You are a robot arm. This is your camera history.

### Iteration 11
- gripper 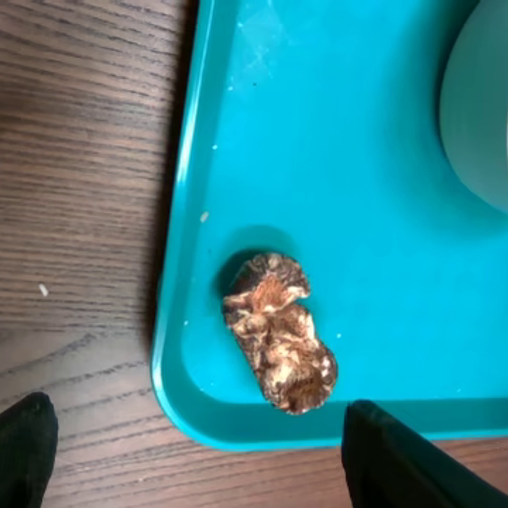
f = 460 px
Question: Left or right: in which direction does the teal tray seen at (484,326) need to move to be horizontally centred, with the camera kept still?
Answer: left

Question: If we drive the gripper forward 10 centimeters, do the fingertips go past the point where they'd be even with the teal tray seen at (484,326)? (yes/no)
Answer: No.


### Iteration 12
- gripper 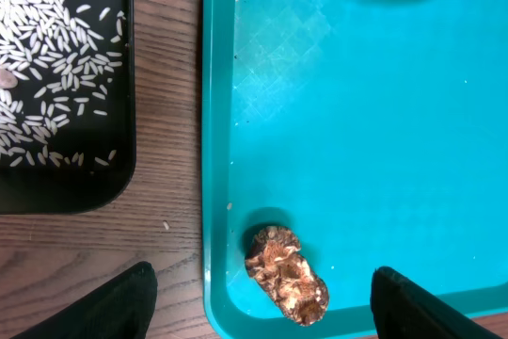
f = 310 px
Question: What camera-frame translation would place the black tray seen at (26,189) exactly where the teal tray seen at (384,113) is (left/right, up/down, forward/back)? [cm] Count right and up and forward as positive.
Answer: (19, 5, 5)

